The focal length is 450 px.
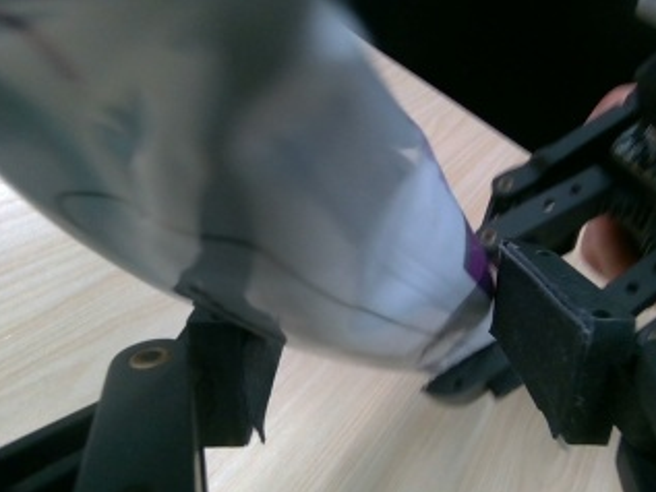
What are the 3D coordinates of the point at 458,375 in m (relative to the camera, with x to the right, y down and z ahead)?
(0.041, 0.040, 0.138)

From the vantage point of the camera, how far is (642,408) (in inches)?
2.45

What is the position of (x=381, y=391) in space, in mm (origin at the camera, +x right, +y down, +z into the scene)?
(27, 73, 223)

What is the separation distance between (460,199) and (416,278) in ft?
0.905

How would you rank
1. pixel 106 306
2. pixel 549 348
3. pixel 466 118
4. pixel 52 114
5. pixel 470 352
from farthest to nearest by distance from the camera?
pixel 466 118 → pixel 106 306 → pixel 470 352 → pixel 549 348 → pixel 52 114

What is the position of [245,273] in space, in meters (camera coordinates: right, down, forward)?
(-0.012, 0.004, 0.068)

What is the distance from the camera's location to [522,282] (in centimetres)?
8.6

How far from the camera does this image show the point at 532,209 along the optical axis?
0.507 ft

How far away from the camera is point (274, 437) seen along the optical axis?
0.193m

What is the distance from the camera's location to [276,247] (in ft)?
0.215

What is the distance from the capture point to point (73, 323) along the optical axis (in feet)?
0.651

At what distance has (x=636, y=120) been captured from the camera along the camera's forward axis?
0.153 metres

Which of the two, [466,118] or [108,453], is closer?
[108,453]

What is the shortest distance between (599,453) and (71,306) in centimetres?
27.6

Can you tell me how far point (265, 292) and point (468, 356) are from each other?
91mm

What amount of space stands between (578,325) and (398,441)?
0.528ft

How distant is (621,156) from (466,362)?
86mm

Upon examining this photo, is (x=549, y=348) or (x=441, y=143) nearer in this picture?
(x=549, y=348)

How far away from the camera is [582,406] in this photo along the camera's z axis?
7.1cm

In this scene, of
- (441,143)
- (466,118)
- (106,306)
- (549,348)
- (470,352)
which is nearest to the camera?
(549,348)

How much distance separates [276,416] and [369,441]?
0.044 m

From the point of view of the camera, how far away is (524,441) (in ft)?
0.745

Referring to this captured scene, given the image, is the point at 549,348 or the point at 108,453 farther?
the point at 549,348
